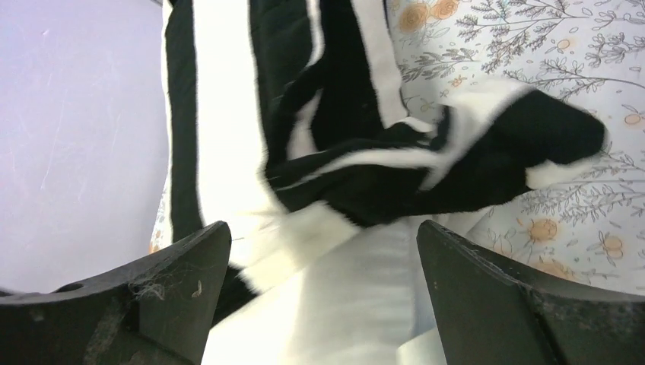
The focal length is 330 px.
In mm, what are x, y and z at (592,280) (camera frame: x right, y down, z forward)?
(203, 71, 247)

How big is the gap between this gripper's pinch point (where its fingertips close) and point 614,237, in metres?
0.239

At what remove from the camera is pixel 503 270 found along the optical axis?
0.086 metres

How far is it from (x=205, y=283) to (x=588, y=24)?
1.197ft

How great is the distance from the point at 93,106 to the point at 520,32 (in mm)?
793

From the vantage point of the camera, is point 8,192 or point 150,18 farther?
point 150,18

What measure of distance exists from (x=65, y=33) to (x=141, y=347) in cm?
83.3

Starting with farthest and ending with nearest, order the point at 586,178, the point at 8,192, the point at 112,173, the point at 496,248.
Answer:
the point at 112,173, the point at 8,192, the point at 496,248, the point at 586,178

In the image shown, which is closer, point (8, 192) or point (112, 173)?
point (8, 192)

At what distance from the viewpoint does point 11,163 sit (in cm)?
61.4

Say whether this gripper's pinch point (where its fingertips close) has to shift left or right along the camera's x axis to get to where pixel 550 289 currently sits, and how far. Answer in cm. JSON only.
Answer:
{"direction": "right", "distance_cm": 4.9}

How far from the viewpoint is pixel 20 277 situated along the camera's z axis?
0.636 meters

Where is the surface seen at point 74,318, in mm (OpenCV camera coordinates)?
(-44, 23, 58)

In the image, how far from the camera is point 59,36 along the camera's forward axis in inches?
25.72

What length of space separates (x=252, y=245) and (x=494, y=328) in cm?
13.6

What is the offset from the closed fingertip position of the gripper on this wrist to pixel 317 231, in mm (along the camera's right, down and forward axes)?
(-4, 7, 36)

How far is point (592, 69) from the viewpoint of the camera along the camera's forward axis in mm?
276

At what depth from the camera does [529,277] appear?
0.265ft

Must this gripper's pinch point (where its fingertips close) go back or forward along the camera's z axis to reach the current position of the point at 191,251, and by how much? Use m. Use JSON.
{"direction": "back", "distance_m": 0.043}

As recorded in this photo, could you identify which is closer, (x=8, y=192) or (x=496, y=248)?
(x=496, y=248)

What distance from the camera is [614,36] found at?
271 millimetres

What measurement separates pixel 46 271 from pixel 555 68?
90.6cm

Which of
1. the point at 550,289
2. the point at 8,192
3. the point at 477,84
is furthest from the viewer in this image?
the point at 8,192

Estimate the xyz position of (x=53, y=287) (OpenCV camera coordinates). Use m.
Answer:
(-0.565, 0.211, 0.675)

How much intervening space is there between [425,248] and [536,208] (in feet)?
0.655

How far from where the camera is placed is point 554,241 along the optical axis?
0.879 ft

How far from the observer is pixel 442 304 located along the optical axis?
11.9 centimetres
